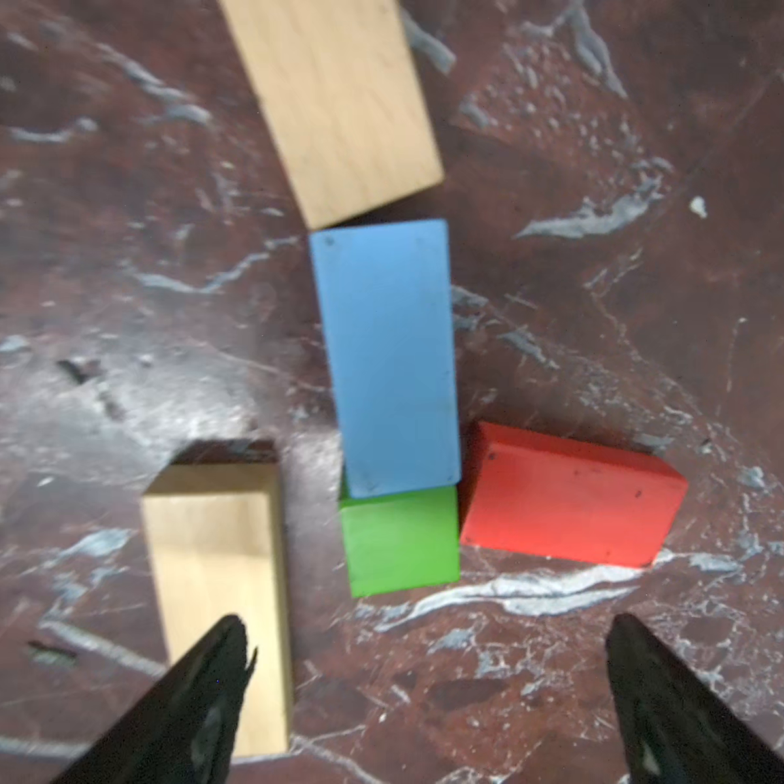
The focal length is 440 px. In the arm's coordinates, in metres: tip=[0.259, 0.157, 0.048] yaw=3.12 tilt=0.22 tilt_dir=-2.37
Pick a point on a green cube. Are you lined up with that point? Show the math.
Green cube: at (398, 529)
Where the gripper would land: (414, 555)
Gap right in the image ≈ -0.004 m
Gap up in the image ≈ 0.009 m
Image right, in the arm's axes = (cos(yaw), sin(yaw)) = (cos(3.12), sin(3.12)) = (-1.000, 0.022)
Image up, in the arm's axes = (-sin(yaw), cos(yaw)) = (-0.022, -1.000)
Move = gap right × image right + gap up × image up = -0.004 × (-1.000, 0.022) + 0.009 × (-0.022, -1.000) = (0.004, -0.009) m
Goal = tip + move = (0.259, 0.157) + (0.004, -0.009) = (0.263, 0.148) m
Length of the move = √(0.004² + (-0.009)²) = 0.010 m
Lined up (within 0.02 m)? 0.010 < 0.02, so yes
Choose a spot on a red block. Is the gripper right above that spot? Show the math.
Red block: at (555, 496)
Where the gripper would land: (414, 555)
Gap right in the image ≈ 0.038 m
Gap up in the image ≈ 0.015 m
Image right, in the arm's axes = (cos(yaw), sin(yaw)) = (cos(3.12), sin(3.12)) = (-1.000, 0.022)
Image up, in the arm's axes = (-sin(yaw), cos(yaw)) = (-0.022, -1.000)
Move = gap right × image right + gap up × image up = 0.038 × (-1.000, 0.022) + 0.015 × (-0.022, -1.000) = (-0.038, -0.014) m
Goal = tip + move = (0.259, 0.157) + (-0.038, -0.014) = (0.221, 0.143) m
Length of the move = √((-0.038)² + (-0.014)²) = 0.040 m
Lined up (within 0.02 m)? 0.040 ≥ 0.02, so no
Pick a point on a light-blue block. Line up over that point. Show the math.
Light-blue block: at (381, 268)
Where the gripper would land: (414, 555)
Gap right in the image ≈ -0.008 m
Gap up in the image ≈ 0.071 m
Image right, in the arm's axes = (cos(yaw), sin(yaw)) = (cos(3.12), sin(3.12)) = (-1.000, 0.022)
Image up, in the arm's axes = (-sin(yaw), cos(yaw)) = (-0.022, -1.000)
Move = gap right × image right + gap up × image up = -0.008 × (-1.000, 0.022) + 0.071 × (-0.022, -1.000) = (0.006, -0.071) m
Goal = tip + move = (0.259, 0.157) + (0.006, -0.071) = (0.265, 0.086) m
Length of the move = √(0.006² + (-0.071)²) = 0.071 m
Lined up before the move (within 0.02 m)? 0.071 ≥ 0.02, so no
